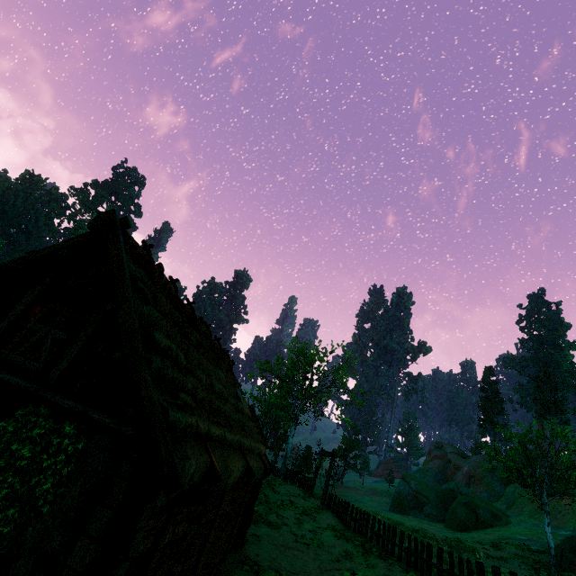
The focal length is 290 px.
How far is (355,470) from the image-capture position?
54.5 m

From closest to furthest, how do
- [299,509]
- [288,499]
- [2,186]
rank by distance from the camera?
[299,509]
[288,499]
[2,186]

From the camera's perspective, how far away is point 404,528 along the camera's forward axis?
24.5 m

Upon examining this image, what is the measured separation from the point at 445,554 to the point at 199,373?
70.2 feet

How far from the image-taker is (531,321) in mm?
69625

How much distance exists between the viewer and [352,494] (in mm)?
48250

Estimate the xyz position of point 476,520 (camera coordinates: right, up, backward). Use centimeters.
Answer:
(2111, -2605, -3225)

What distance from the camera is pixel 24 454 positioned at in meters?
4.82

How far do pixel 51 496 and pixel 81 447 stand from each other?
0.71 meters

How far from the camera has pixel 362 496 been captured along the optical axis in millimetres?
47750

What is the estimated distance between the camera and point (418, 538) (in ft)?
67.8

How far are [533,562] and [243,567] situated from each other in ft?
81.5

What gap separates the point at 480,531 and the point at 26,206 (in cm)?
9706

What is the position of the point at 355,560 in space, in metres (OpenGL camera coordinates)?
(3.14, -12.77, -13.51)

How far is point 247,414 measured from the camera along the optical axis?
1480 cm

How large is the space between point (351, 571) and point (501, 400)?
181 feet

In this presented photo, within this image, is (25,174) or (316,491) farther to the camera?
(25,174)

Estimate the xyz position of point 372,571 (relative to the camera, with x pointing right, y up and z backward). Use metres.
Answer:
(3.70, -12.49, -12.67)

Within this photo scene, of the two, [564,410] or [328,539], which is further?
[564,410]

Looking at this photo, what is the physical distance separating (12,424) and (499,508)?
48982 mm

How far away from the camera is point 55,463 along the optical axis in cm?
486

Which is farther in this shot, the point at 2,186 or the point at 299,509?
the point at 2,186

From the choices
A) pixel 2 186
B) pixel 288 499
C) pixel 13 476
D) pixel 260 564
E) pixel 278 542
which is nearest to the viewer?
pixel 13 476
